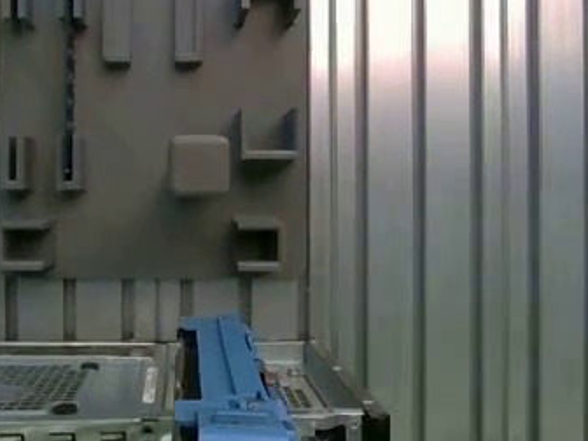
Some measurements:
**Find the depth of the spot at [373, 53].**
approx. 0.482 m

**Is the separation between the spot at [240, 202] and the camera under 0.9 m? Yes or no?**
yes

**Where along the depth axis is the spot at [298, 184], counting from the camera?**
approx. 0.471 m

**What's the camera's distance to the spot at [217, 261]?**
approx. 0.463 m

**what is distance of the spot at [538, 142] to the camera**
approx. 0.502 m

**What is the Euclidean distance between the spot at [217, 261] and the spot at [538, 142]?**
approx. 0.235 m

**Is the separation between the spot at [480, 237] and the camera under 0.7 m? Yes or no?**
yes

